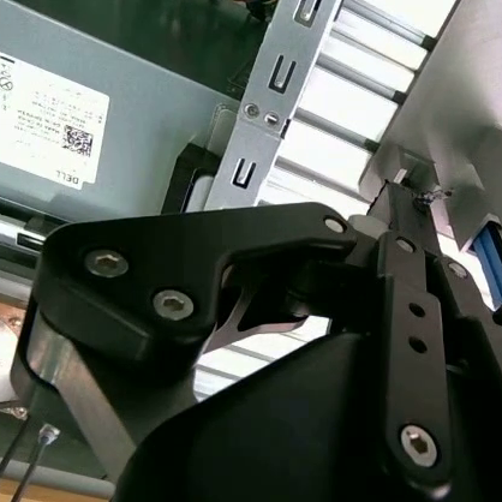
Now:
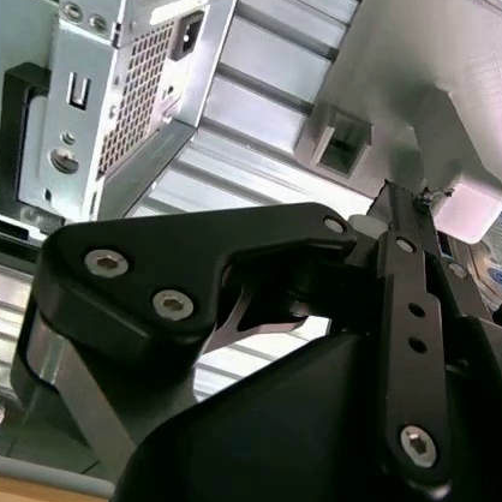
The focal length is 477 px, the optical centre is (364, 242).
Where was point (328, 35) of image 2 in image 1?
[397, 81]
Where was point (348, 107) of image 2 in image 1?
[413, 146]
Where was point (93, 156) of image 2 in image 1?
hidden
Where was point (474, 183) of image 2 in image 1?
out of view
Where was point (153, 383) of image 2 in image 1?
on the gripper
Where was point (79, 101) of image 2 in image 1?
[242, 181]
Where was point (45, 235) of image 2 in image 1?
hidden
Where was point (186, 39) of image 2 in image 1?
hidden
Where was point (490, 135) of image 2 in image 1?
out of view
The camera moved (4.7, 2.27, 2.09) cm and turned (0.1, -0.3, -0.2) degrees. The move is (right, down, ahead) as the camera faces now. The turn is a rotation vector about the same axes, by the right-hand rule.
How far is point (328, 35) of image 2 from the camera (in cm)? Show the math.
In image 1: (397, 81)
Lens distortion: small
Corrected for the turn = (397, 81) rotated by (-0.1, 0.3, 0.2) degrees = (400, 82)
Shift in x = 400 - 328 = 72 px
Pixels from centre = 400 - 364 = 36 px
Depth = (focal length * move right - pixels from centre * move ahead) / shift = (477 * 4.7 - 36 * 2.09) / 72 = (2241.9 - 75.24) / 72 = 2166.66 / 72 = 30.1 cm
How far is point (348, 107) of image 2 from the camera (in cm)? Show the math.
In image 1: (413, 146)
Lens distortion: small
Corrected for the turn = (413, 146) rotated by (-0.1, 0.3, 0.2) degrees = (416, 147)
Shift in x = 416 - 348 = 68 px
Pixels from centre = 416 - 364 = 52 px
Depth = (focal length * move right - pixels from centre * move ahead) / shift = (477 * 4.7 - 52 * 2.09) / 68 = (2241.9 - 108.68) / 68 = 2133.22 / 68 = 31.4 cm
